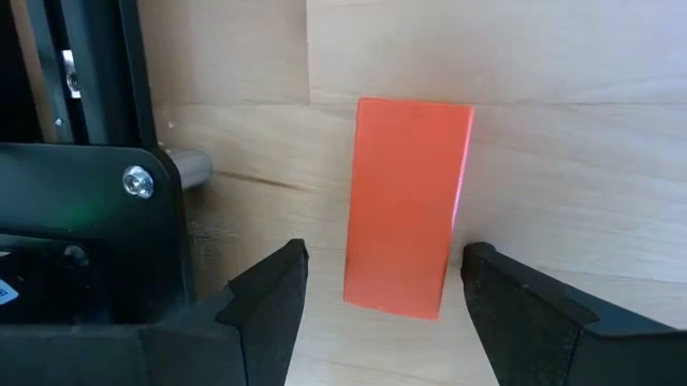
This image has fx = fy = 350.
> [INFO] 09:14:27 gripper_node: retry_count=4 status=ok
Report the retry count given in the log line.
The retry count in the log line is 4.
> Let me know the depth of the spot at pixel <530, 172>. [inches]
3.7 in
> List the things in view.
Red-orange block, black gripper fingers, black frame with bolts, wooden surface
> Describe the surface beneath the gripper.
It is a light, pale wooden surface with visible grain and seams.
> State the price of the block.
Can't tell from the photo
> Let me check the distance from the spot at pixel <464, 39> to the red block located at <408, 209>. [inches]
1.8 in
